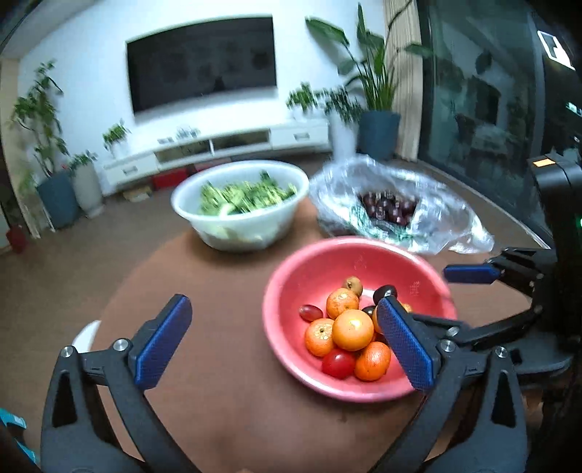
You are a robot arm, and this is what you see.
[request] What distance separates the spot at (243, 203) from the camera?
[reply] Roughly 13.9 inches from the viewpoint.
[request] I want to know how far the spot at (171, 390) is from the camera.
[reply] The camera is 6.7 inches from the spot at (171, 390).
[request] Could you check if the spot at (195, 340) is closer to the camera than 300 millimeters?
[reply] yes
